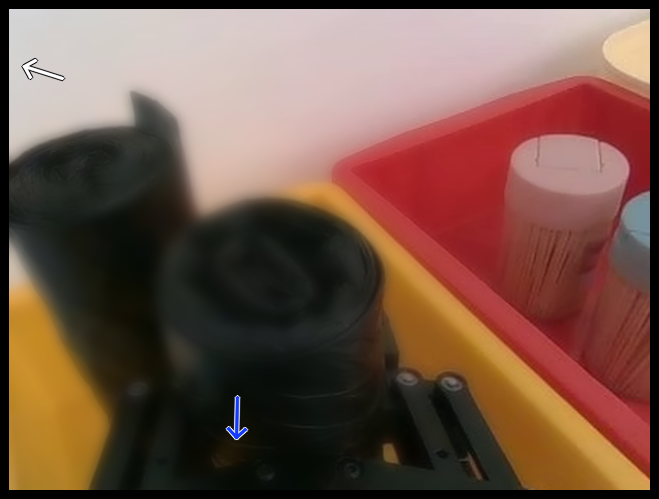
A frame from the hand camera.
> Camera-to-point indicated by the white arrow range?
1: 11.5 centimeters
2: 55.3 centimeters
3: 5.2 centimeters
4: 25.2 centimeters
4
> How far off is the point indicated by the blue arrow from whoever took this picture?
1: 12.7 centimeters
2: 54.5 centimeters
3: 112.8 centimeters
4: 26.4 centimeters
1
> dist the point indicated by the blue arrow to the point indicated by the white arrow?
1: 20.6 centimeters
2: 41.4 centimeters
1
